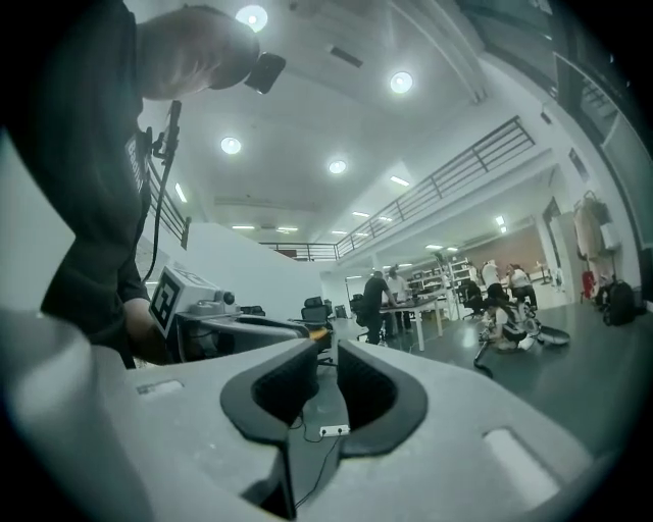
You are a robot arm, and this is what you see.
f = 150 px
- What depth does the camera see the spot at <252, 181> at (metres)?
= 4.91
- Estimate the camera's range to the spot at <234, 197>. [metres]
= 5.43
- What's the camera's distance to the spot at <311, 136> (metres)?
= 3.66
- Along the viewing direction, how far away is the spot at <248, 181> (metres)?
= 4.87
